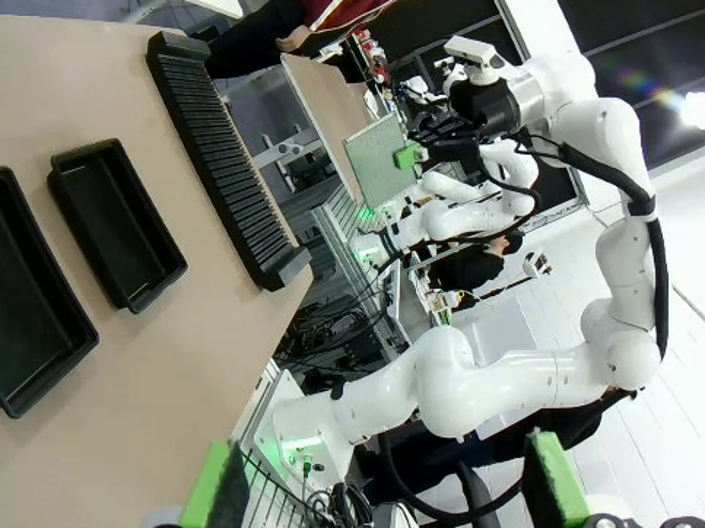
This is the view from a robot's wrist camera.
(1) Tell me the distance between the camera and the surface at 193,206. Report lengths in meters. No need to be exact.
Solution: The estimated depth of the surface at 193,206 from the camera is 0.8 metres.
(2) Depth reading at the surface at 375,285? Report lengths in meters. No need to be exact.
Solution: The depth of the surface at 375,285 is 2.1 metres.
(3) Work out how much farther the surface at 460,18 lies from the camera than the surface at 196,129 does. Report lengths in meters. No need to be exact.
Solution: The depth gap between the surface at 196,129 and the farther surface at 460,18 is 3.1 metres.
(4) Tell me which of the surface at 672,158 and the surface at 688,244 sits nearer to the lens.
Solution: Between the surface at 672,158 and the surface at 688,244, the one that comes first in depth is the surface at 688,244.
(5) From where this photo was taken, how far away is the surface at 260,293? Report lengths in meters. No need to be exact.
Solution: From the lens, the surface at 260,293 is about 0.9 metres away.
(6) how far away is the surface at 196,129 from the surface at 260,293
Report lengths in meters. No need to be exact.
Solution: As the crow flies, the surface at 260,293 to the surface at 196,129 is 0.3 metres.
